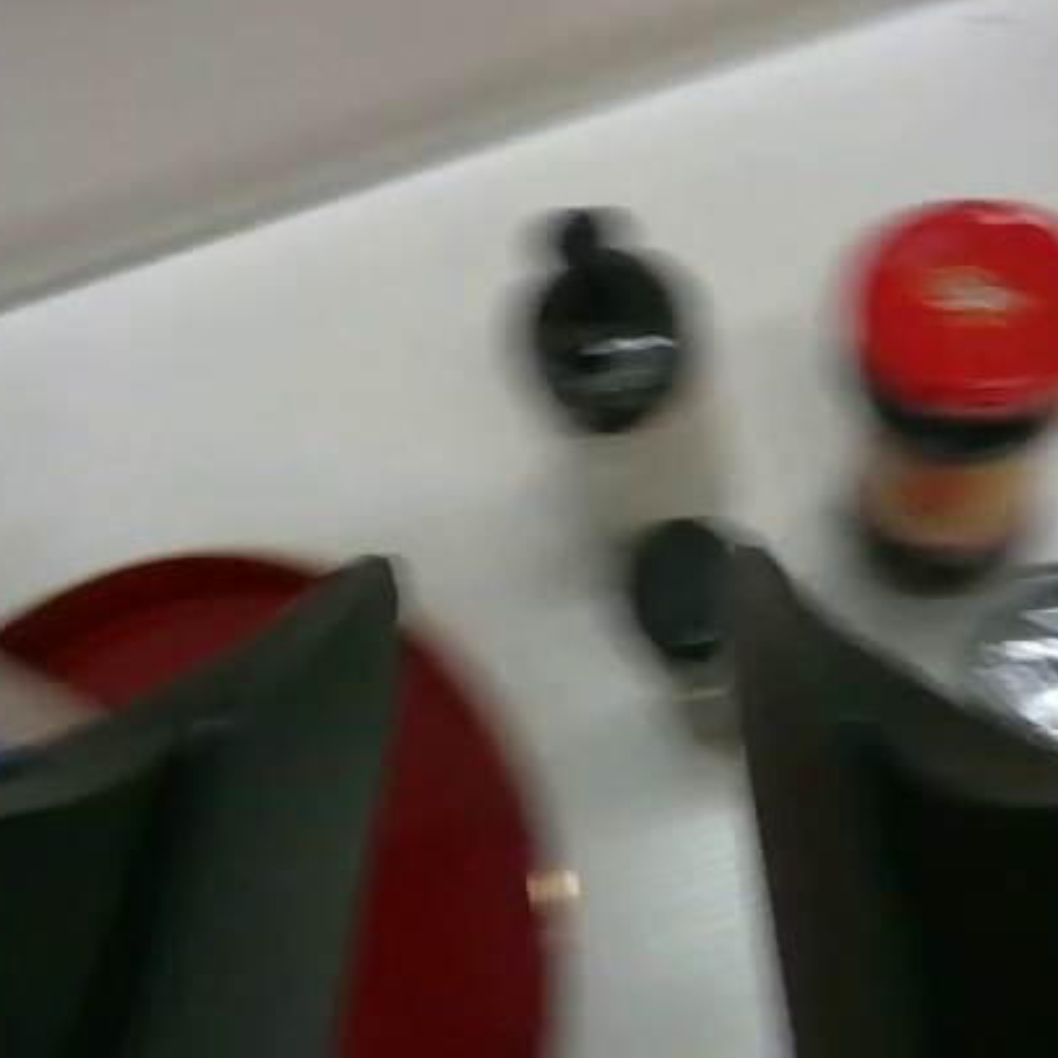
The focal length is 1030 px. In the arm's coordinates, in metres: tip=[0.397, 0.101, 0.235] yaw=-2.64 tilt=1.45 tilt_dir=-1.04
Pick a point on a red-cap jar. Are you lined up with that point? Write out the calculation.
Red-cap jar: pixel (981, 300)
Where the gripper would land if lowered vertically: (728, 864)
Gap right in the picture ≈ 0.086 m
Gap up in the picture ≈ 0.101 m
Picture right, in the arm's axes = (cos(yaw), sin(yaw)) = (cos(-2.64), sin(-2.64)) = (-0.877, -0.481)
Picture up, in the arm's axes = (-sin(yaw), cos(yaw)) = (0.481, -0.877)
Move = gap right × picture right + gap up × picture up = 0.086 × (-0.877, -0.481) + 0.101 × (0.481, -0.877) = (-0.027, -0.130) m
Target = tip + move = (0.397, 0.101) + (-0.027, -0.130) = (0.370, -0.029) m
Length of the move = √((-0.027)² + (-0.130)²) = 0.133 m
Lined up (within 0.02 m)? 0.133 ≥ 0.02, so no
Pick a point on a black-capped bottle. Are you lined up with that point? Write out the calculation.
Black-capped bottle: pixel (616, 316)
Where the gripper would land if lowered vertically: (728, 864)
Gap right in the picture ≈ -0.009 m
Gap up in the picture ≈ 0.128 m
Picture right, in the arm's axes = (cos(yaw), sin(yaw)) = (cos(-2.64), sin(-2.64)) = (-0.877, -0.481)
Picture up, in the arm's axes = (-sin(yaw), cos(yaw)) = (0.481, -0.877)
Move = gap right × picture right + gap up × picture up = -0.009 × (-0.877, -0.481) + 0.128 × (0.481, -0.877) = (0.069, -0.108) m
Target = tip + move = (0.397, 0.101) + (0.069, -0.108) = (0.466, -0.007) m
Length of the move = √(0.069² + (-0.108)²) = 0.128 m
Lined up (within 0.02 m)? 0.128 ≥ 0.02, so no
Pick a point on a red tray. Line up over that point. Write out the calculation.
Red tray: pixel (446, 947)
Where the gripper would land if lowered vertically: (728, 864)
Gap right in the picture ≈ -0.091 m
Gap up in the picture ≈ -0.022 m
Picture right, in the arm's axes = (cos(yaw), sin(yaw)) = (cos(-2.64), sin(-2.64)) = (-0.877, -0.481)
Picture up, in the arm's axes = (-sin(yaw), cos(yaw)) = (0.481, -0.877)
Move = gap right × picture right + gap up × picture up = -0.091 × (-0.877, -0.481) + (-0.022) × (0.481, -0.877) = (0.069, 0.063) m
Target = tip + move = (0.397, 0.101) + (0.069, 0.063) = (0.466, 0.164) m
Length of the move = √(0.069² + 0.063²) = 0.093 m
Lined up already (within 0.02 m)? 0.093 ≥ 0.02, so no
